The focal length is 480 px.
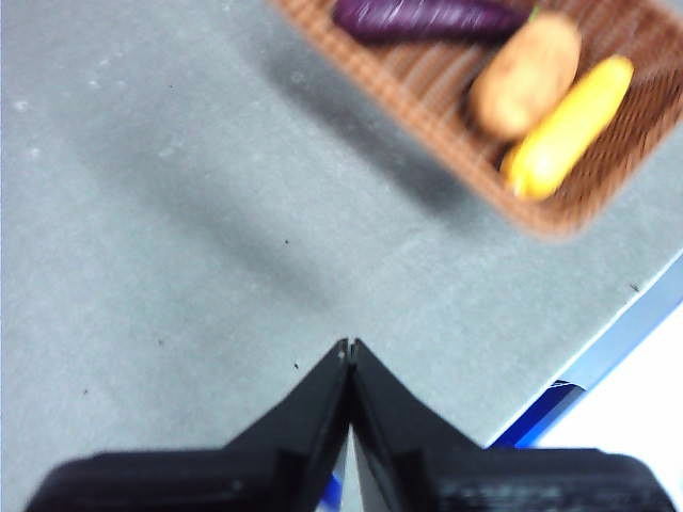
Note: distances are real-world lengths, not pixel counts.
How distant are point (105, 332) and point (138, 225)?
110mm

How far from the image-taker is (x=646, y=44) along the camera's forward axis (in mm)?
384

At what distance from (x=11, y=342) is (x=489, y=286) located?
44.3 cm

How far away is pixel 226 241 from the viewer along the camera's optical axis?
0.480 m

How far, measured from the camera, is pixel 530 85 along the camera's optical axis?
365 millimetres

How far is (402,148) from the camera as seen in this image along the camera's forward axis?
51.6 centimetres

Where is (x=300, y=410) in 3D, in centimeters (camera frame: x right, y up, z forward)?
(-0.9, -2.8, 9.0)

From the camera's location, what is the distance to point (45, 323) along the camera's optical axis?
0.450m

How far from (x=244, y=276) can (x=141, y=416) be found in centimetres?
14.9

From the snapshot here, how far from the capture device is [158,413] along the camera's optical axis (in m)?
0.417

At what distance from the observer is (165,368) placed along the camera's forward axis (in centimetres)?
43.2

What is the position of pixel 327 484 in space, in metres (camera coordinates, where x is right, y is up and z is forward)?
(-0.004, -0.045, 0.096)

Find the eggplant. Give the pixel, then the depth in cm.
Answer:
[427, 18], 40.1 cm

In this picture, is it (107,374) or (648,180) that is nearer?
(107,374)

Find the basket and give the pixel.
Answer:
(427, 107)

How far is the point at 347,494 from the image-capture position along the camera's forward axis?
0.392 metres

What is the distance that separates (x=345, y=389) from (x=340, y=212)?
387mm

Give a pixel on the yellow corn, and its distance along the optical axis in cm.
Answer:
(569, 127), 35.6 cm

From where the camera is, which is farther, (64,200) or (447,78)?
(64,200)

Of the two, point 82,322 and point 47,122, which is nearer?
point 82,322
